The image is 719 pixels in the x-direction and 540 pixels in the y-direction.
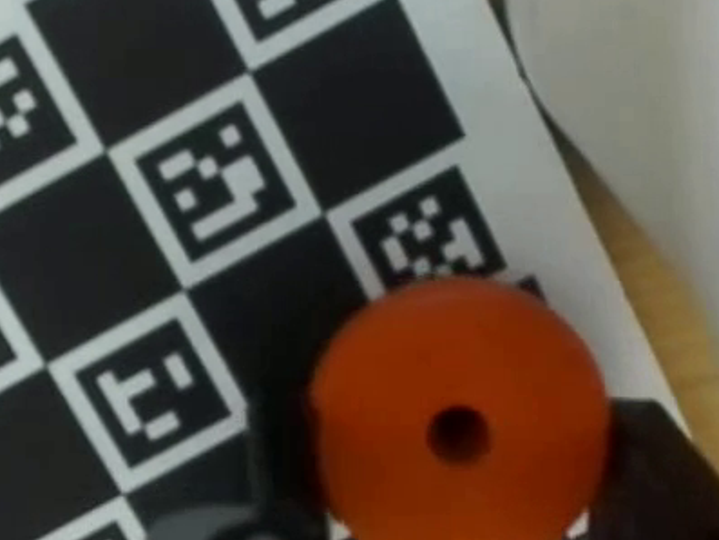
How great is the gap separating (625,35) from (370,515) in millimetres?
80

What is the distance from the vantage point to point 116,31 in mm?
160

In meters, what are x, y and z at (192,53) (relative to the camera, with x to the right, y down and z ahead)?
(-0.020, -0.026, 0.162)

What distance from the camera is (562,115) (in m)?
0.156

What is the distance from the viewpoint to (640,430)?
0.159m

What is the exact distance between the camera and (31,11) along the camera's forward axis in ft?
0.517

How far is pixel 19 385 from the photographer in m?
0.166

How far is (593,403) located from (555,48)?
0.138 feet

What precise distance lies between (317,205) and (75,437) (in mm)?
43

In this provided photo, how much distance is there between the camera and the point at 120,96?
161 millimetres

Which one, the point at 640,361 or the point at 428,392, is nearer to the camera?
the point at 428,392

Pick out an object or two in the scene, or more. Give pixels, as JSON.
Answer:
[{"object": "orange ring", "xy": [450, 495]}]

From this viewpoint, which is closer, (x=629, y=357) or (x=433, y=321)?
(x=433, y=321)

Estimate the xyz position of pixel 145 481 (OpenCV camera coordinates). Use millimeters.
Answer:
(-28, 28, 171)

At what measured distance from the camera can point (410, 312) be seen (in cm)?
15.7

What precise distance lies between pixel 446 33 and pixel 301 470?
57 mm

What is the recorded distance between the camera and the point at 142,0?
0.160 m
